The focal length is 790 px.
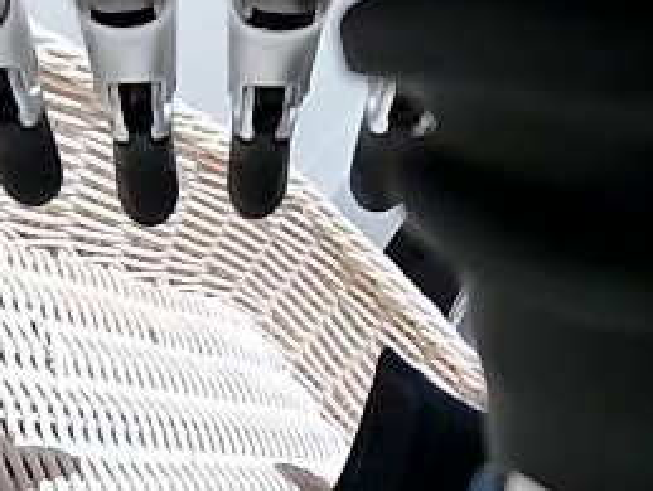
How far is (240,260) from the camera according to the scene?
13.77 inches

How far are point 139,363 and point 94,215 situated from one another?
0.063 metres

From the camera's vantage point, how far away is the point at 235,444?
0.864 feet

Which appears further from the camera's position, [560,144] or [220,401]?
[220,401]

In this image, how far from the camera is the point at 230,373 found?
300 mm

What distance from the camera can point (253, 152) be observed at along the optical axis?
0.168 meters

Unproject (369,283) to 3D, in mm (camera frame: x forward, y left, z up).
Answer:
(352, -18, -17)

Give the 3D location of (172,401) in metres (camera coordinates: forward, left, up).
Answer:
(0.256, 0.050, -0.051)

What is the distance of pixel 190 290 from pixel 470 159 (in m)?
0.279

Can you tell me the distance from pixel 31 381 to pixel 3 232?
7.3 cm

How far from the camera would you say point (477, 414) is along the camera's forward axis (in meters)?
0.264

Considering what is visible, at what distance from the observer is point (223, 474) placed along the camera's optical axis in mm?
243

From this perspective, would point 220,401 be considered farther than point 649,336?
Yes

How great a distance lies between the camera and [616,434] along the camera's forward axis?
0.195 ft

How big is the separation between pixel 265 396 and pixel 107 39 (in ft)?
0.640

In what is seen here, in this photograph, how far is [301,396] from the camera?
0.327m

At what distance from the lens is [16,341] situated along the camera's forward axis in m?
0.222

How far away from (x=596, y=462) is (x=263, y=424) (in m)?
0.235

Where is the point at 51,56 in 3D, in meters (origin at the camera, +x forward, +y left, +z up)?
(0.259, 0.088, 0.060)

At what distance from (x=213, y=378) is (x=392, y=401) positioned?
0.223 ft

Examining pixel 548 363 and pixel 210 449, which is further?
pixel 210 449
